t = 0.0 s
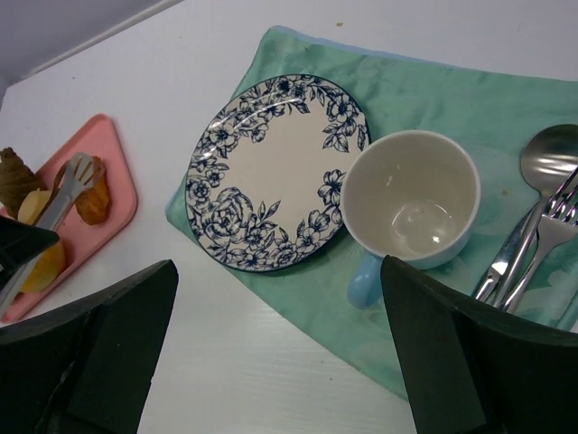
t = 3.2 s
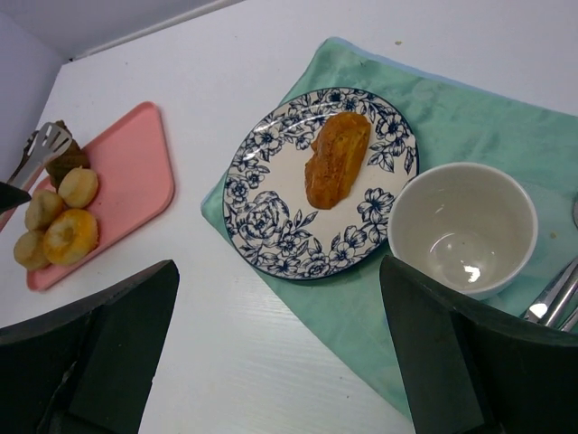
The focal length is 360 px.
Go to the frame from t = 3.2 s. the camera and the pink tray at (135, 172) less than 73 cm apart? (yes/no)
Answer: yes
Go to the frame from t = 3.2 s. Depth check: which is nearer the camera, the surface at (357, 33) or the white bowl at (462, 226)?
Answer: white bowl at (462, 226)
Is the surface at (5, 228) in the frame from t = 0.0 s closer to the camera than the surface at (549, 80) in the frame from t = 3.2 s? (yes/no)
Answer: no
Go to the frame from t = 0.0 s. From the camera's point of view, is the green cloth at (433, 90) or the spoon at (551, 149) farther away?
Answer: green cloth
